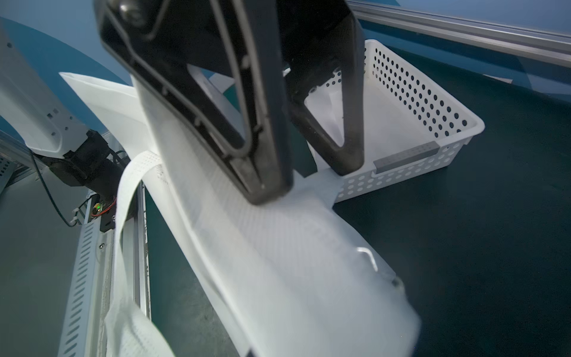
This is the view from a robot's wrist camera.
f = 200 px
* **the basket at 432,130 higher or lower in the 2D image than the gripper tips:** higher
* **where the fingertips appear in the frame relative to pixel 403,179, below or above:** below
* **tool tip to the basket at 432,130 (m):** 0.362
